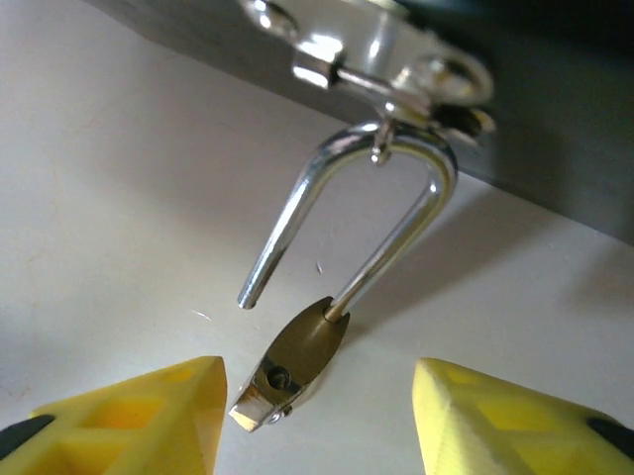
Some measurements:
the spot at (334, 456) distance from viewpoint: 0.11 meters.
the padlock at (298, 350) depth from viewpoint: 0.09 meters.
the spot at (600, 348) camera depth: 0.09 meters.
